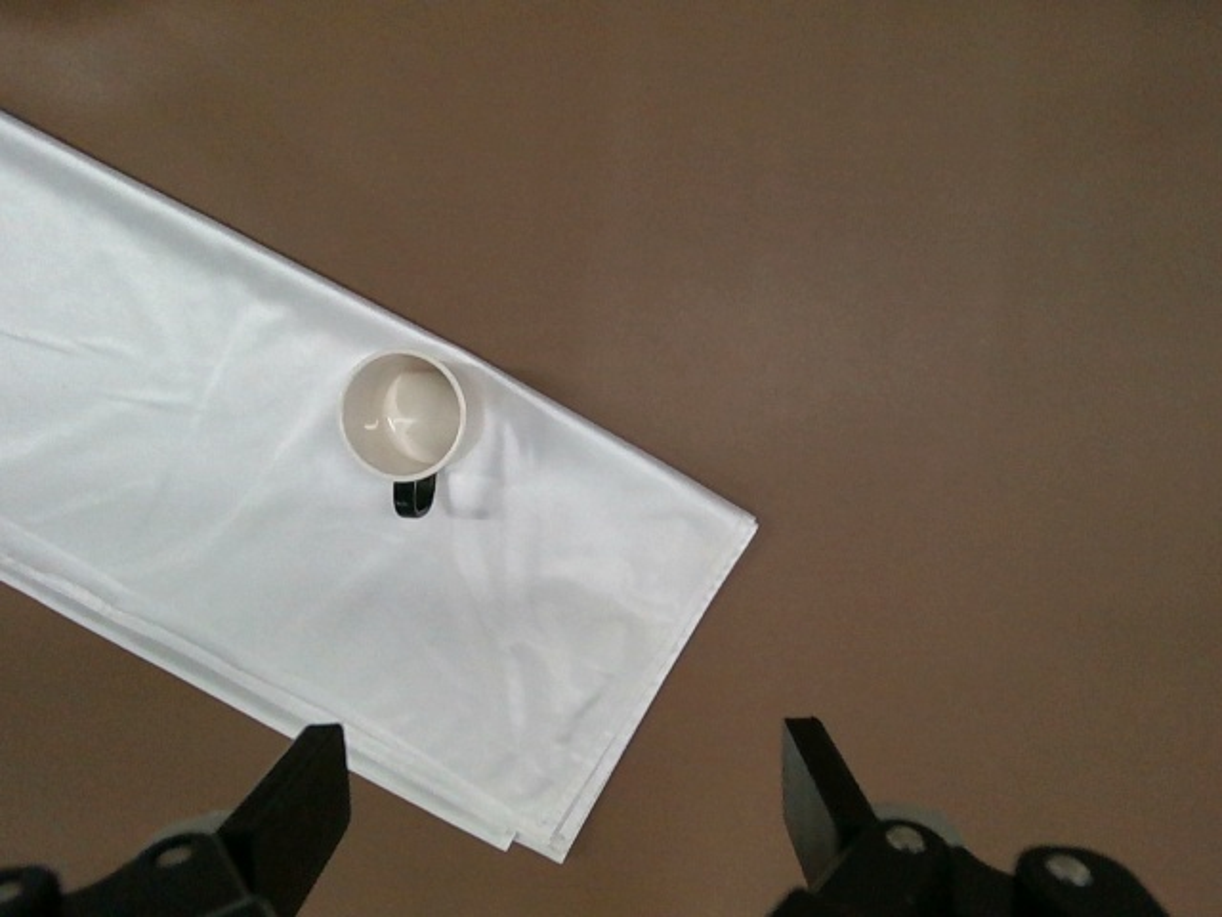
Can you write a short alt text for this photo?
An empty mug sits on a folded white cloth on a brown surface, seen from above.
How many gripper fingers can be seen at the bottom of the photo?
Two gripper fingers can be seen.
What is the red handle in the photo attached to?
The handle is black, and it's on a mug.
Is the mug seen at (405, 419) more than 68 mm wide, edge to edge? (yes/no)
yes
